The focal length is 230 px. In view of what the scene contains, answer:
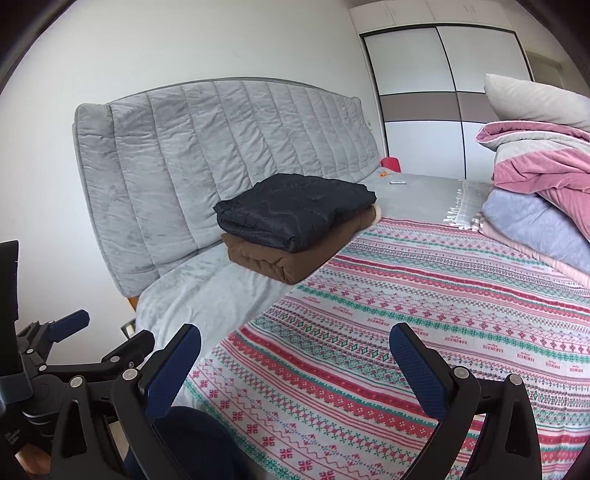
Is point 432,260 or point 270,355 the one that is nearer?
point 270,355

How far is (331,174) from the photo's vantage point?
3.537 ft

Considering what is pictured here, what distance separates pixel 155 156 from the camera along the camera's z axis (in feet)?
1.721

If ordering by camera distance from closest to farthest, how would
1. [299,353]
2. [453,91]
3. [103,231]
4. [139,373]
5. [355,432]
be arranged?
[139,373] < [355,432] < [299,353] < [103,231] < [453,91]

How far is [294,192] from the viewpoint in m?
0.641

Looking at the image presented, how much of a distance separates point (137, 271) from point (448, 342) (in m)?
0.736

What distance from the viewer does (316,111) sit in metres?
0.999

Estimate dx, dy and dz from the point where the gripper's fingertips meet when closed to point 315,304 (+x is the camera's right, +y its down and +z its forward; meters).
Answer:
(0.036, 0.055, 0.311)

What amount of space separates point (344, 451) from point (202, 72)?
1081 mm

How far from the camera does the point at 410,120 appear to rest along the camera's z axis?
1664mm

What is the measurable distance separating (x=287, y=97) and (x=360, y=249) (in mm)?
783

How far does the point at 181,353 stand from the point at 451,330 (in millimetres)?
390

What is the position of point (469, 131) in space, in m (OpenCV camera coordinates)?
(1.524, -1.109, 1.346)

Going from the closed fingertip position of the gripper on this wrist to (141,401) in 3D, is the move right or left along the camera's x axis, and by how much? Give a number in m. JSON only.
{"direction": "left", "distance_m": 0.056}

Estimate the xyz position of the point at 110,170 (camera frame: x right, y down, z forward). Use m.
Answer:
(-0.506, -0.237, 0.433)

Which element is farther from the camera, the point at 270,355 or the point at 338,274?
the point at 338,274

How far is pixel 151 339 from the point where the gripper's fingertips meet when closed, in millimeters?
117

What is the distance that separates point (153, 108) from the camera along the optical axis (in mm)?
484

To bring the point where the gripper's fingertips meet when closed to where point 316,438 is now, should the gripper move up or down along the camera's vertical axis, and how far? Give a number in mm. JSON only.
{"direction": "down", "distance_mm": 183}

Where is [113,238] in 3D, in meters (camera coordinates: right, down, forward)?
(-0.493, -0.052, 0.468)

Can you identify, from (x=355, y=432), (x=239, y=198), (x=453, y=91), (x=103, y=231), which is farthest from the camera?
(x=453, y=91)

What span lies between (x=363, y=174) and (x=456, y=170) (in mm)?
1149

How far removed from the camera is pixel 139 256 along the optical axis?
52.9cm

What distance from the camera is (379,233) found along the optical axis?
66.2 cm

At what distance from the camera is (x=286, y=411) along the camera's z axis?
0.837 ft

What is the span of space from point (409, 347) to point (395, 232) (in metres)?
0.624

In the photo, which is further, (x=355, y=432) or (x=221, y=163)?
(x=221, y=163)
